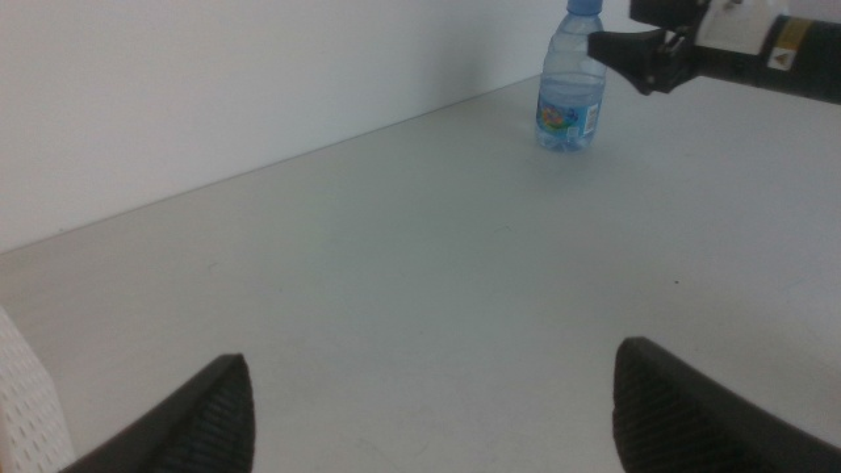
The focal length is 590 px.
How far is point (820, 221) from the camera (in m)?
0.55
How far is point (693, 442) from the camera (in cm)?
8.9
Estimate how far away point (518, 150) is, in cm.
65.6
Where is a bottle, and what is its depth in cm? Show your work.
Position in the image: (573, 71)
Opposite edges: (542, 71), (604, 78)
Span in pixels = √((604 - 542)² + (78 - 71)²) = 62 px
True span ≈ 6.0 cm
Distance = focal length · true span / span in pixels = 590 · 6.0 / 62 = 57.1 cm
